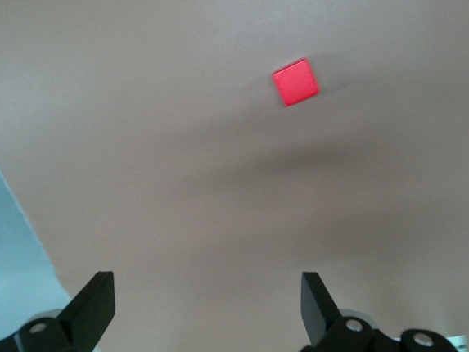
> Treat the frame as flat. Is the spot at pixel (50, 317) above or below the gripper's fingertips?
below
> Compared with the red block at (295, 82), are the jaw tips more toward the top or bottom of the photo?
bottom
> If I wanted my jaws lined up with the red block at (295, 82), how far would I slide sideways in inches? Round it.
right 4
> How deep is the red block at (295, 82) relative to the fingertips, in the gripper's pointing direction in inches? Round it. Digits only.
10
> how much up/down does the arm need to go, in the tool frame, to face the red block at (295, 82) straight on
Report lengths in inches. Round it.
up 6
